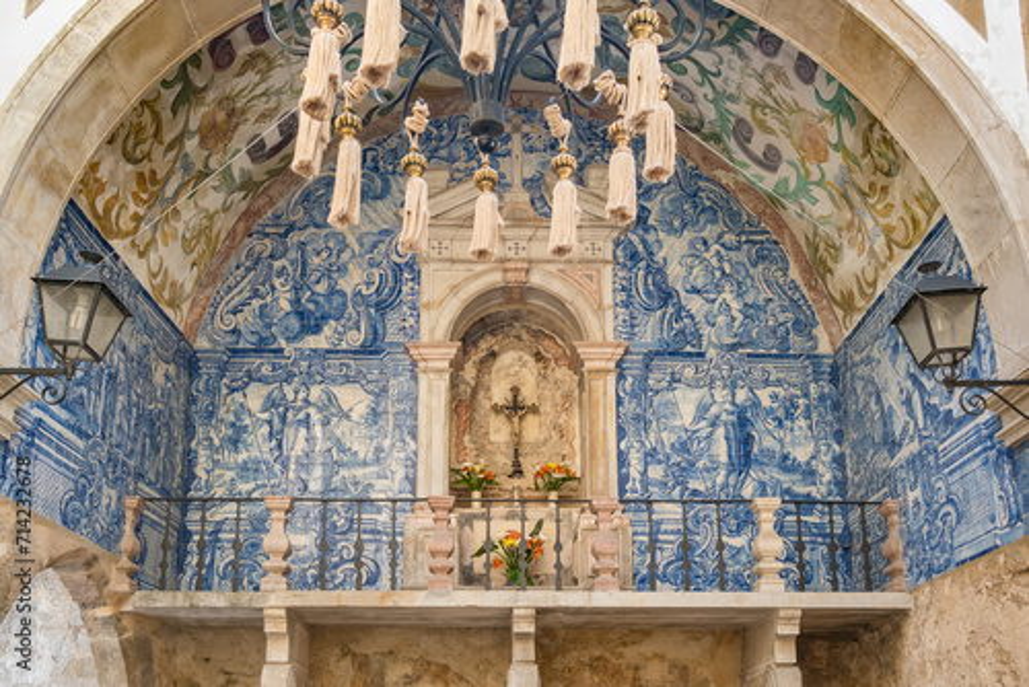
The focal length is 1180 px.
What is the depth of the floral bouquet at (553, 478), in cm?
910.2
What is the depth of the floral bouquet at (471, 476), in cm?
906.2
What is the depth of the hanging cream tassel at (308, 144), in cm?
474.2
